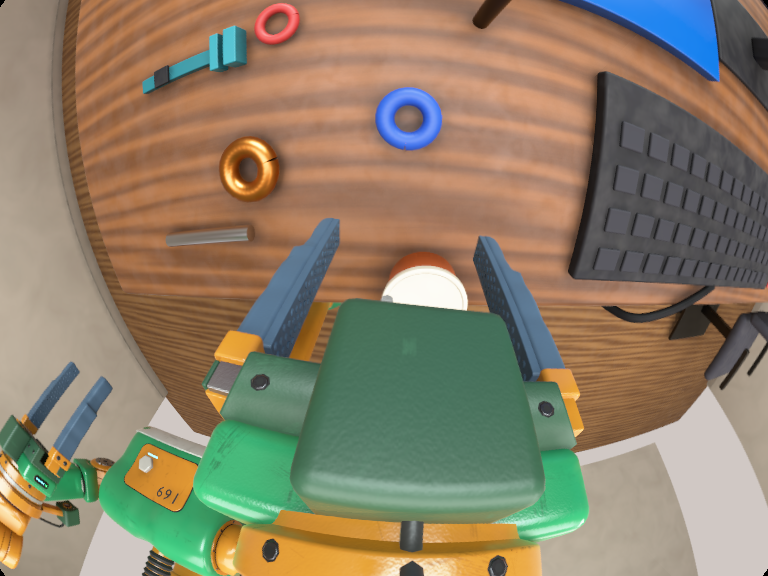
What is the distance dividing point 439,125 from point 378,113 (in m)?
0.068

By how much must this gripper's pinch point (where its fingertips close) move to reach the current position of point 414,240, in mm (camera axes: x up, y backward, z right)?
(34, -209, 26)

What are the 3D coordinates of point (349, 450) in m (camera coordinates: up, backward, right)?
(-0.018, -0.029, -0.004)

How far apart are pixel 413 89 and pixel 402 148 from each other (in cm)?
7.0

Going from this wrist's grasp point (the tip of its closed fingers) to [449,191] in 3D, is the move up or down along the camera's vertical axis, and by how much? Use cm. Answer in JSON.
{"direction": "up", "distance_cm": 9.1}

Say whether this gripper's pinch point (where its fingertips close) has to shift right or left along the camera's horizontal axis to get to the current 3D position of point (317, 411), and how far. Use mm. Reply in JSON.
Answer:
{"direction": "left", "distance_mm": 23}

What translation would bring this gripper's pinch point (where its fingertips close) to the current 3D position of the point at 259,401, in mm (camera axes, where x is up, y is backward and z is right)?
(-53, 111, -41)

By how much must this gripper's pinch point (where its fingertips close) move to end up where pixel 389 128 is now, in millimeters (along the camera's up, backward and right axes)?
(146, -116, -8)

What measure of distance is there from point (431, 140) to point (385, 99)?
69mm

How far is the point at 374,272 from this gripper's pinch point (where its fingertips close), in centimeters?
24.0

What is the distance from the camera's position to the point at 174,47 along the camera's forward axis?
22.6 cm

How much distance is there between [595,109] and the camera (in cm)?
24.9

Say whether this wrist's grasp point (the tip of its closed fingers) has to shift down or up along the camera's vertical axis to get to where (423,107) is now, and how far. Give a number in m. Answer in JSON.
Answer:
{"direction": "up", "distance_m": 0.167}

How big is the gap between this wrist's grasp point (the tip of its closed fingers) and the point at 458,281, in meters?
0.181

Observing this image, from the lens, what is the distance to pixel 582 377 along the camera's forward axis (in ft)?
5.131

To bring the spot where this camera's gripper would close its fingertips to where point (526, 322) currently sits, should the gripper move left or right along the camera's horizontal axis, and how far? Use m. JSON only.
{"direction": "right", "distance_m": 0.039}

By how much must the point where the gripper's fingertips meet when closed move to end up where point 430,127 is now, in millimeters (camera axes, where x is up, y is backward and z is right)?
(147, -112, 37)

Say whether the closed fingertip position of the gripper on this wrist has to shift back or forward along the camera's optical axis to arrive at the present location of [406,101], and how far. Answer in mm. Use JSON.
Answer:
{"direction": "forward", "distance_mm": 100}

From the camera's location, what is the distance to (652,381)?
1.605 meters

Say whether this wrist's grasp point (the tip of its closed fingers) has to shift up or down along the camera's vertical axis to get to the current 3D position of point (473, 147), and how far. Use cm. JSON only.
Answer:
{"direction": "up", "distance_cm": 13.9}
